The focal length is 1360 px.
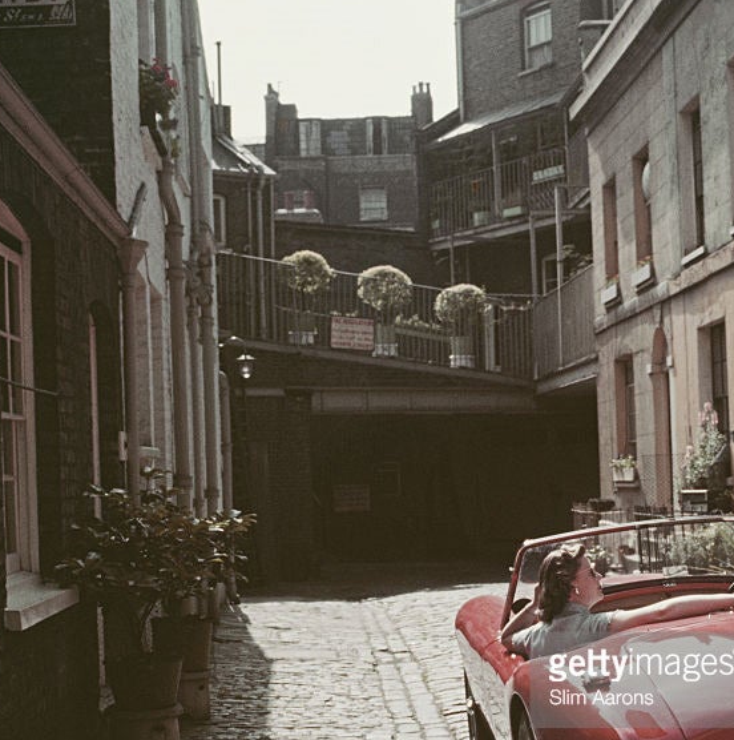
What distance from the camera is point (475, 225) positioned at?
35.5 meters

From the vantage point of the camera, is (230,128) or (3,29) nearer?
(3,29)

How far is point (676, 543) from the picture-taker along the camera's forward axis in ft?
24.0

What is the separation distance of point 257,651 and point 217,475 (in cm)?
581

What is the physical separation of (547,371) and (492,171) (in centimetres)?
1186

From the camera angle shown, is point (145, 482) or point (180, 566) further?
point (145, 482)

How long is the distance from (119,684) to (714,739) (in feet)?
14.0

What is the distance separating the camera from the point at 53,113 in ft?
32.5

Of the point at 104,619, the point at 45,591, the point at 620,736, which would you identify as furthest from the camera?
the point at 104,619

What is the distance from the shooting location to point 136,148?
1146 centimetres

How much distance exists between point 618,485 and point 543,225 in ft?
48.1

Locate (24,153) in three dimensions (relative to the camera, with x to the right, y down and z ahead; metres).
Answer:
(-1.74, -1.10, 7.03)

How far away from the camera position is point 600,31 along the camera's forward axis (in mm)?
28666

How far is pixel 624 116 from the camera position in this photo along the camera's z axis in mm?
18489

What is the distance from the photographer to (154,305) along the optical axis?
1387 cm

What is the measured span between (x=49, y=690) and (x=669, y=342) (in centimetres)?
1102

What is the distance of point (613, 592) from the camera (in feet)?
17.1

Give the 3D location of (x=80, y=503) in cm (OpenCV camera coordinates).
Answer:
(-171, 80, 808)

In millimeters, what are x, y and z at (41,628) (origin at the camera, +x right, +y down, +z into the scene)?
(-1663, 1324, 6914)

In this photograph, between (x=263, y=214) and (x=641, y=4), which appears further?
(x=263, y=214)

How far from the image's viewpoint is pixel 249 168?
101 feet

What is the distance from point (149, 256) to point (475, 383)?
13.8 meters

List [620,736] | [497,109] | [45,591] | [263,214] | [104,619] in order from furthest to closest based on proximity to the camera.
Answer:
[497,109], [263,214], [104,619], [45,591], [620,736]
